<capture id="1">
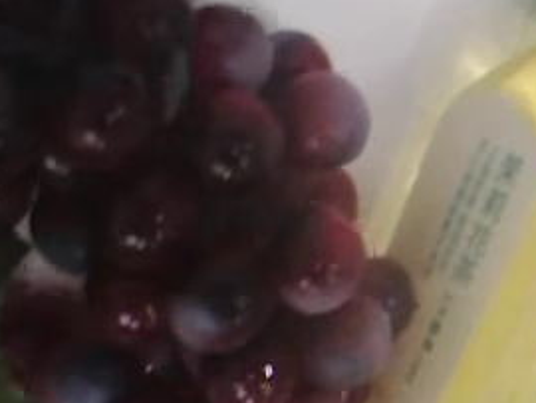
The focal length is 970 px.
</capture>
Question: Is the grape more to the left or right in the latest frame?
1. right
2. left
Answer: 1

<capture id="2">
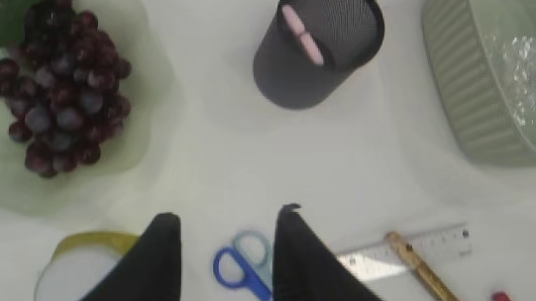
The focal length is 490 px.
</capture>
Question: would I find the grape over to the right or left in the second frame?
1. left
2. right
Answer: 1

